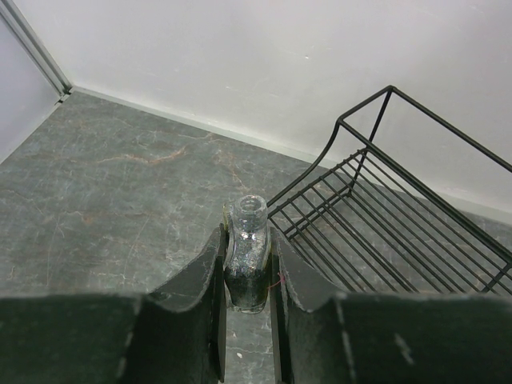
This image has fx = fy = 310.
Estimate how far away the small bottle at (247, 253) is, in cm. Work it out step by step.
Real size ≈ 4.5 cm
Opposite edges: (247, 196), (247, 312)
Size in pixels = 312 − 196 = 116 px
Depth = focal length × real size ÷ size in pixels = 310 × 4.5 ÷ 116 = 12.0 cm
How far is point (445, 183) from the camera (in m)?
0.55
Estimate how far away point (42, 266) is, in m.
0.52
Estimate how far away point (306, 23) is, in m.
0.42
